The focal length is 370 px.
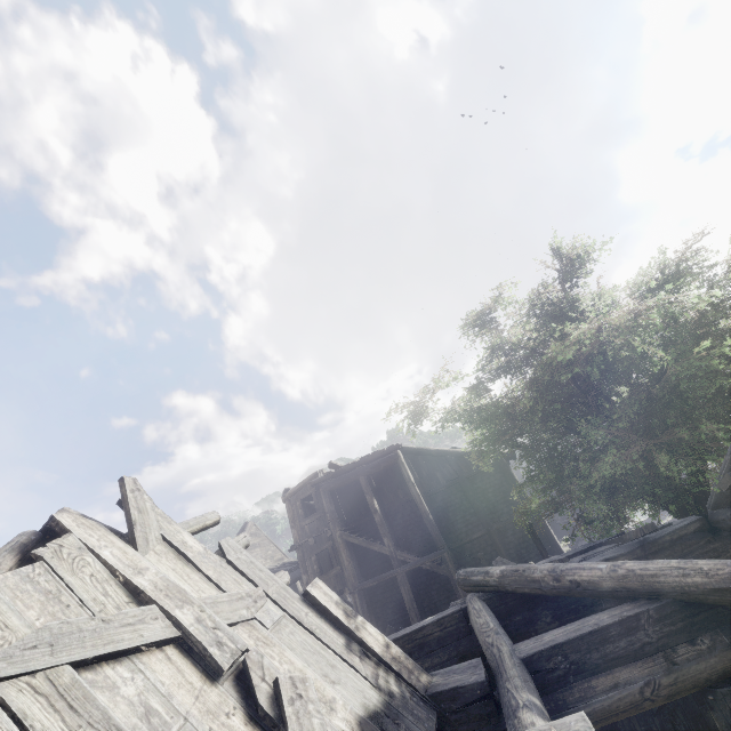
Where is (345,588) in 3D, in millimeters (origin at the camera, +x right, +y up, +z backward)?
(-955, -10672, -17469)

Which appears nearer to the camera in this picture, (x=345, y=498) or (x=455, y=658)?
(x=455, y=658)

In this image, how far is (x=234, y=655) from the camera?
340 centimetres

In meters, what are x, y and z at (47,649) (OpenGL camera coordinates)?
(-2.36, -2.11, -2.71)

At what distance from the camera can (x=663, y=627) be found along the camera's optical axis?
423 centimetres

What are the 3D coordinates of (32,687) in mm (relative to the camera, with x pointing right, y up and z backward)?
(-2265, -2187, -2486)

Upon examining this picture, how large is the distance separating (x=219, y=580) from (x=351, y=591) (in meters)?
15.6

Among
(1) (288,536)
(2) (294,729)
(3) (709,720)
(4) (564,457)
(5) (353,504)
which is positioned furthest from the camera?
(1) (288,536)

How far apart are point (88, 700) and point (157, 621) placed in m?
0.81

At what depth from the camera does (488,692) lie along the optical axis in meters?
4.12

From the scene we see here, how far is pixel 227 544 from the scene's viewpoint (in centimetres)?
494

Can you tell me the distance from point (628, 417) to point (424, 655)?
674 centimetres

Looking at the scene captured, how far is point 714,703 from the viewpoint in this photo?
4.04m

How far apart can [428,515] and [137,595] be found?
16406 millimetres

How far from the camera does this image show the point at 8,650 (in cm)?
259

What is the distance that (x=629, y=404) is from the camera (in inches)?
311

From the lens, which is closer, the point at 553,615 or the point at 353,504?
the point at 553,615

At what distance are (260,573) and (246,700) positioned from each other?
160cm

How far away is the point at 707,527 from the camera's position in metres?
6.50

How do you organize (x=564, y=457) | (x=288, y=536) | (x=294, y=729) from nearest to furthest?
(x=294, y=729) < (x=564, y=457) < (x=288, y=536)

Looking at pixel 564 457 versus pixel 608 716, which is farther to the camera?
pixel 564 457

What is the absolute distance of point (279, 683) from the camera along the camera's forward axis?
3.26 m

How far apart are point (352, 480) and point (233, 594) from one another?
16.0 meters
